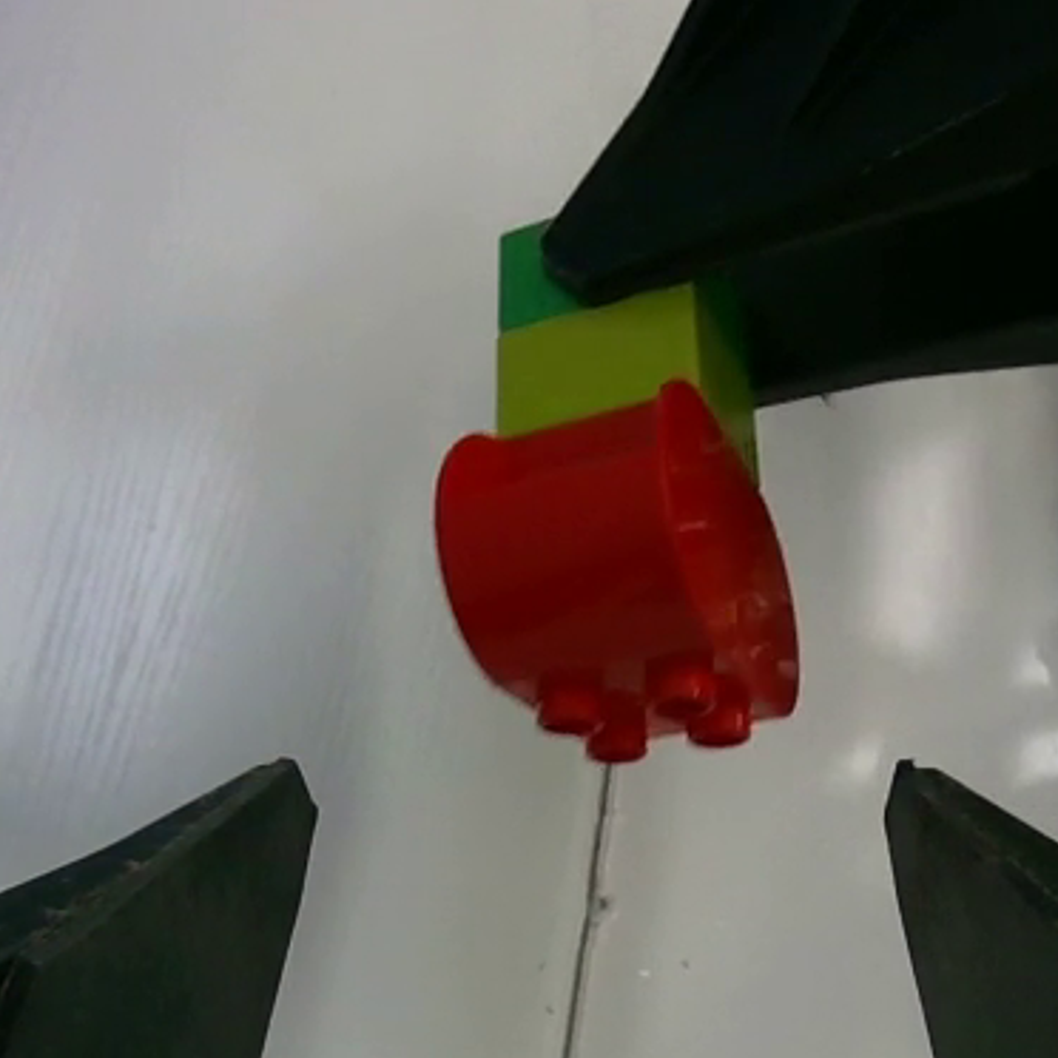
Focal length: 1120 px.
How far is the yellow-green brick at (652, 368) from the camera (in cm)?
16.8
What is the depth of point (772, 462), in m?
0.55
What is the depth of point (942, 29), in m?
0.14
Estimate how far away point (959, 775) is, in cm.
68.2
